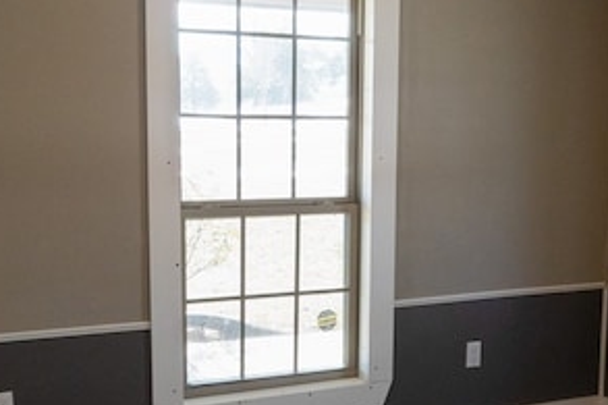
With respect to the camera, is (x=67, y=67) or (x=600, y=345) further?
(x=600, y=345)

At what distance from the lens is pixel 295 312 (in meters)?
3.97

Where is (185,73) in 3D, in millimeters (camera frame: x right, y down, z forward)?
(-445, -493, 3714)

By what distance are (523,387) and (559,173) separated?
1033 mm

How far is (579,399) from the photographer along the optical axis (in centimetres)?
443

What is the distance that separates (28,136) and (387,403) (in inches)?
72.2

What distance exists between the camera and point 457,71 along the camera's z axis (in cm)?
406

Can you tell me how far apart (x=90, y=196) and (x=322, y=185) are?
947 millimetres

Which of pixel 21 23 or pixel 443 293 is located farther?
pixel 443 293

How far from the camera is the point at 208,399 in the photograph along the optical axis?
12.6 feet

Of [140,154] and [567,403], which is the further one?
[567,403]

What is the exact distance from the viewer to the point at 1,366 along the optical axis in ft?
11.5

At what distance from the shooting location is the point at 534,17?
4.16m

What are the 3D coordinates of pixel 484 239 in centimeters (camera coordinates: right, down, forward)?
(82, 17, 418)

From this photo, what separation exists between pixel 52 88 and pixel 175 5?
1.76ft

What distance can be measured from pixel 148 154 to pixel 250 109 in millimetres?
454

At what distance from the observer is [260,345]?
3.93 metres

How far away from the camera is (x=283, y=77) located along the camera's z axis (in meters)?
3.84

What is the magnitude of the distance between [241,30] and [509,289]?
5.50 ft

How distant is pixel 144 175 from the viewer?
3.63 metres

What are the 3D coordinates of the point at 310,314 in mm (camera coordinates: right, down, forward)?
(30, 479, 4002)
